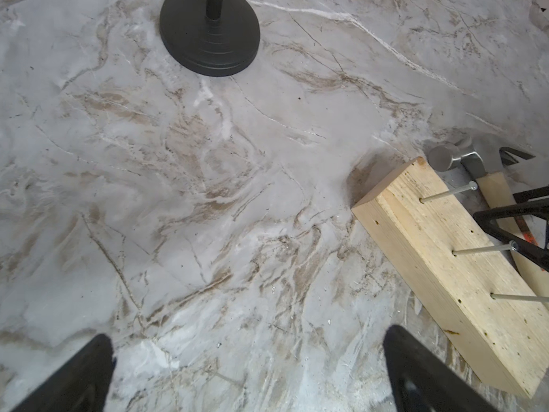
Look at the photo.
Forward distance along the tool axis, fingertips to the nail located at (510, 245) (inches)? approximately 4.8in
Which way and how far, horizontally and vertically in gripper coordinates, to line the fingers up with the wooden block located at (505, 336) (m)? 0.236m right / 0.122m down
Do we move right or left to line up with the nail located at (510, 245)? right
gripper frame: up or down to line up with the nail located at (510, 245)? down
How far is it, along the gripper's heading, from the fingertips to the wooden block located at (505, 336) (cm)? approximately 9.5cm
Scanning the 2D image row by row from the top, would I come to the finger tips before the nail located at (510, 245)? no
